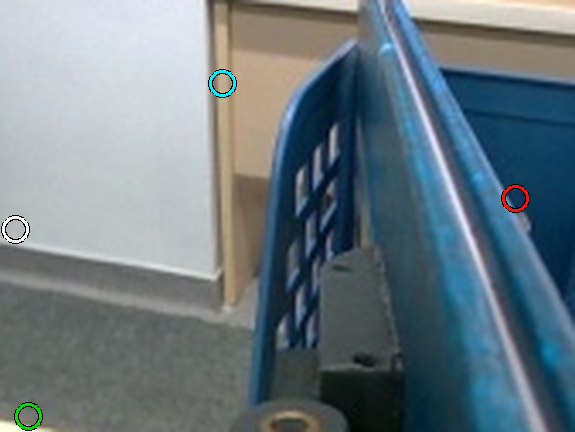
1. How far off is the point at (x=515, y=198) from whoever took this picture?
0.24m
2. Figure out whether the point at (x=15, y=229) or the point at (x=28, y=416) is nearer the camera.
the point at (x=28, y=416)
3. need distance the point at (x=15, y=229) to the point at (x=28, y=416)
0.54m
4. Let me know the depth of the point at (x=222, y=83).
1.44m
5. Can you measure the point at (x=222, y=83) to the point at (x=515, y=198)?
1.24m
